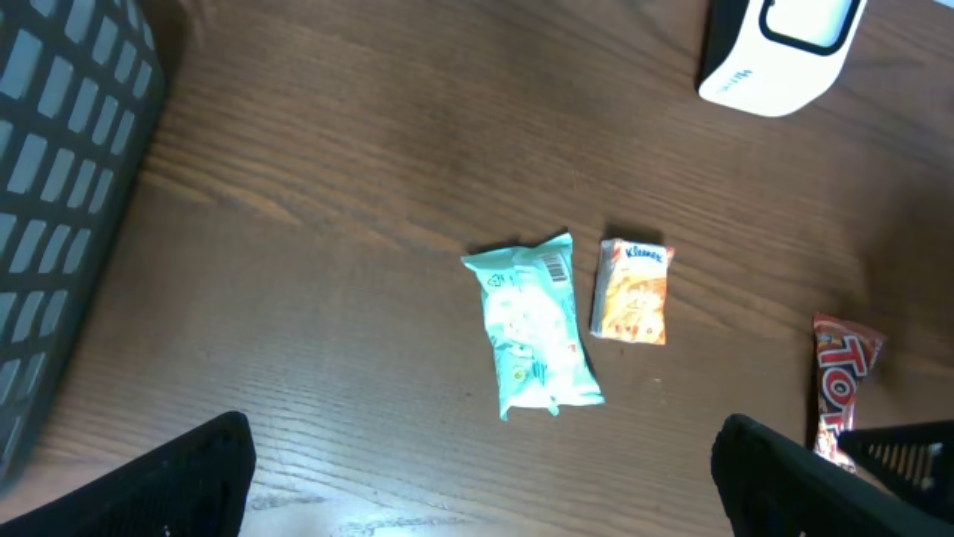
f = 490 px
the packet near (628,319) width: 4.9 cm.
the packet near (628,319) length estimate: 7.0 cm.
